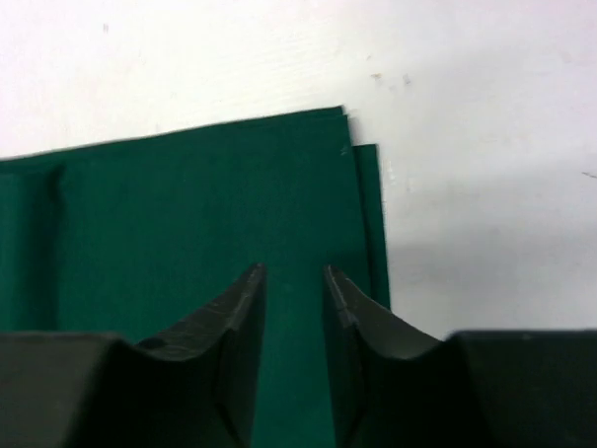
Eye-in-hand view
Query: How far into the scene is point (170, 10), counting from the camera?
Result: 9.6 in, roughly.
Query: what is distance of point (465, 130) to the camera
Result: About 8.2 in from the camera.
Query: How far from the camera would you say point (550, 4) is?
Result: I'd estimate 7.9 in.
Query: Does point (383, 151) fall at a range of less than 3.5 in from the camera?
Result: No
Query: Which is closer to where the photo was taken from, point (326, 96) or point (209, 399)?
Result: point (209, 399)
